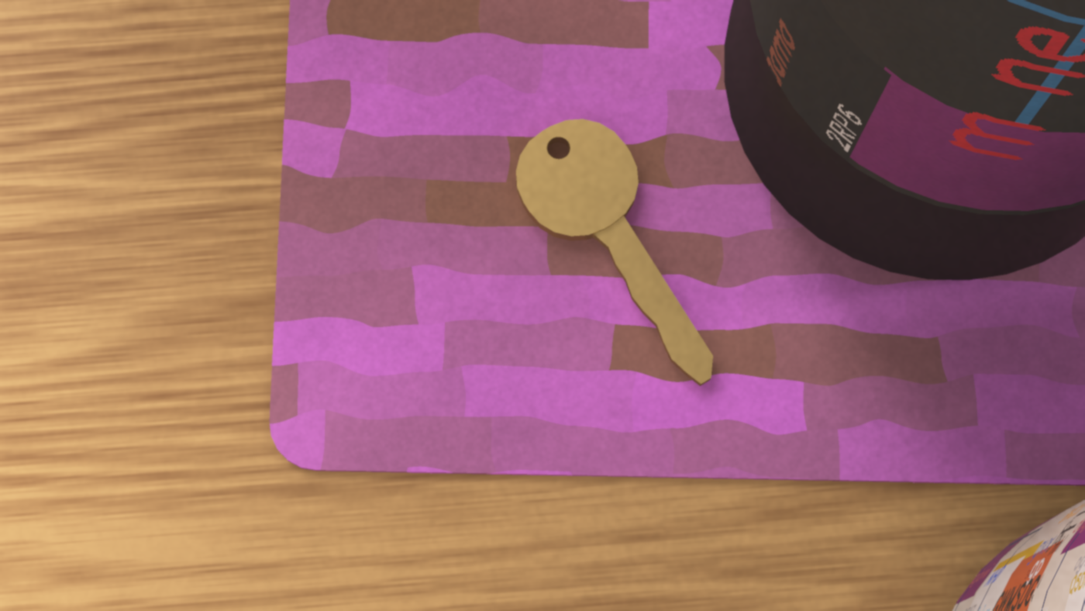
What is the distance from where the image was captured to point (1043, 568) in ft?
0.912

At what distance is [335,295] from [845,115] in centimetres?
9.6

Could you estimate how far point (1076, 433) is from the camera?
0.347 metres

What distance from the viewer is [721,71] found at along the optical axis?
0.361m

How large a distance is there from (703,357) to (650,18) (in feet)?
0.202

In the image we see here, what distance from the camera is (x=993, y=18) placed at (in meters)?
0.248

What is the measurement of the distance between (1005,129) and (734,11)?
0.256 feet

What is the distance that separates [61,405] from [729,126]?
122 mm

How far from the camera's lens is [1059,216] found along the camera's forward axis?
319 mm

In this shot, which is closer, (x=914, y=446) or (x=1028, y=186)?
(x=1028, y=186)

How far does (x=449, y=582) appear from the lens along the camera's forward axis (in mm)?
341

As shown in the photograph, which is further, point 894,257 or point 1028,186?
point 894,257

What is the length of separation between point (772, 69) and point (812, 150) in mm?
15

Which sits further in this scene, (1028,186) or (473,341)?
(473,341)

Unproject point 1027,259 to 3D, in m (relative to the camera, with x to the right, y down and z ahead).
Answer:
(0.080, -0.008, 0.346)

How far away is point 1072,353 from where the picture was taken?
0.350 meters

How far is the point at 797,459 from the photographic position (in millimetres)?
345

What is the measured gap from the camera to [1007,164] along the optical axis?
11.45 inches

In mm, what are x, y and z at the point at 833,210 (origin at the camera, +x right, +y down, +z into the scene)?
(47, -15, 338)

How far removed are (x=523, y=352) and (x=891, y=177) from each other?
0.072 m

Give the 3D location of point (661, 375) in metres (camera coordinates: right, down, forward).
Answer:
(0.020, 0.012, 0.348)
